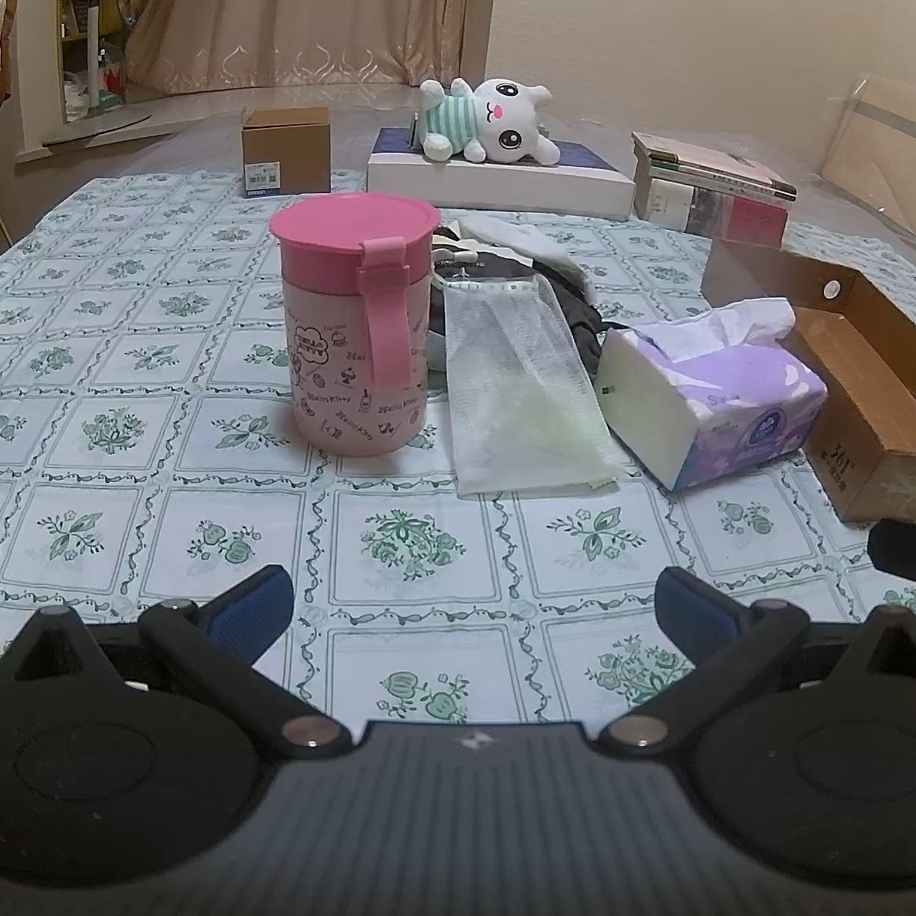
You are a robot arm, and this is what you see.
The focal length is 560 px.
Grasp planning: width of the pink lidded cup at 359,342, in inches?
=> 3.1 inches
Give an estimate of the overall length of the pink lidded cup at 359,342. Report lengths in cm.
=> 15.2 centimetres
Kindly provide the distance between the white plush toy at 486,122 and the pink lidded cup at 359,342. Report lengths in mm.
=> 489 millimetres
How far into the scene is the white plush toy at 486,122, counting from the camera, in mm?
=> 620 millimetres
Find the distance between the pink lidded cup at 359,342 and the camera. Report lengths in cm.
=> 27.8 centimetres
